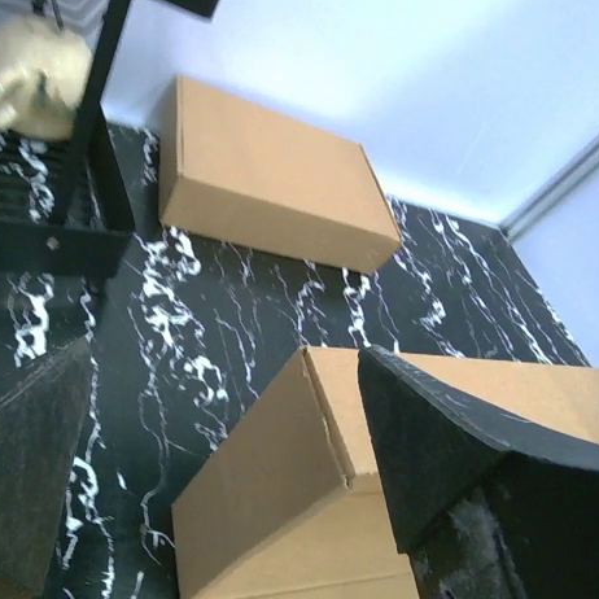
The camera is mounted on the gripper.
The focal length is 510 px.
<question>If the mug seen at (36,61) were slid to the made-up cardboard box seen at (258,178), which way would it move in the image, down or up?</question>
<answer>down</answer>
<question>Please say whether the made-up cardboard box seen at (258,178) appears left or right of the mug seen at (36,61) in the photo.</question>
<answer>right</answer>
